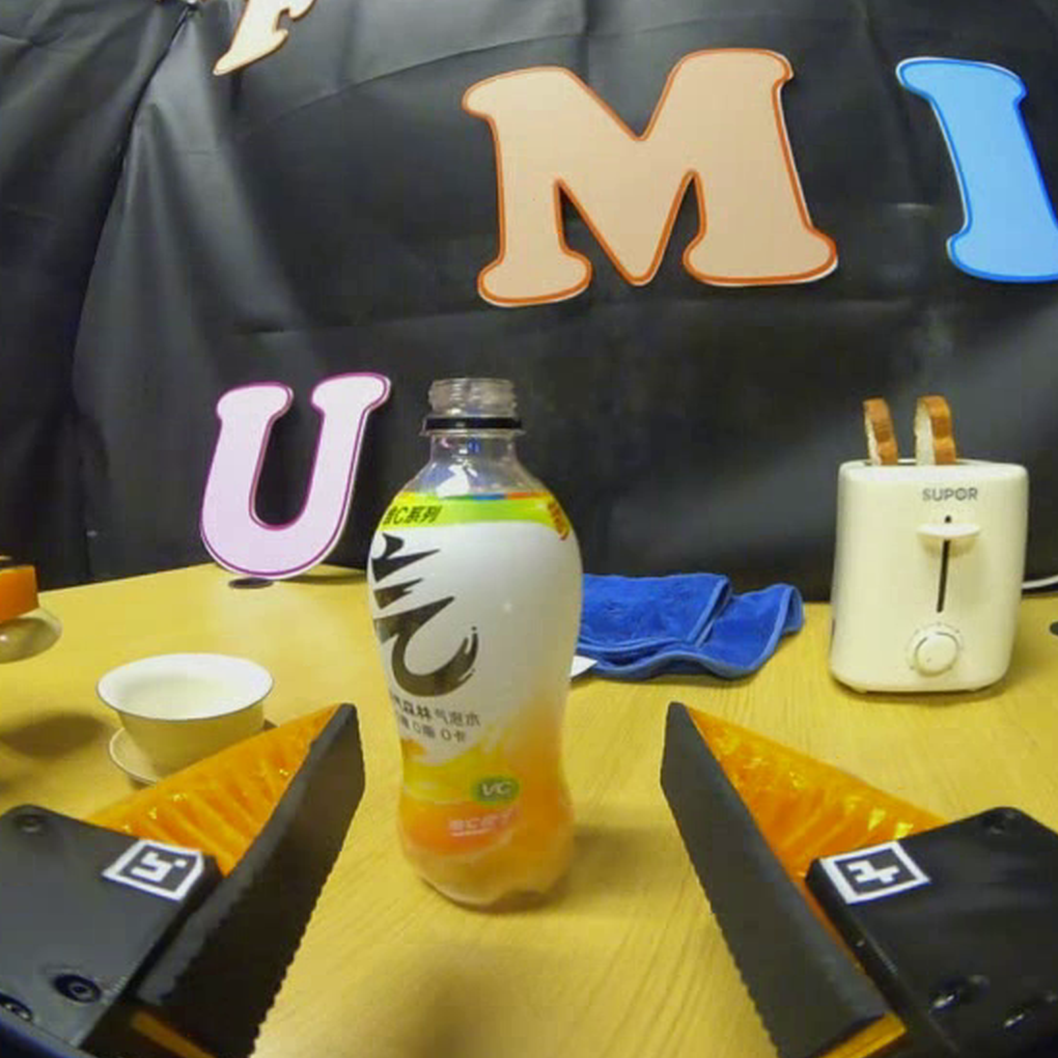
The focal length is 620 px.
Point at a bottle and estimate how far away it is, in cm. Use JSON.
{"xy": [475, 647], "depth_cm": 15.8}
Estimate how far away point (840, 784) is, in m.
0.094
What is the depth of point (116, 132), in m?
1.007
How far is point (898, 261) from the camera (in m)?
0.515
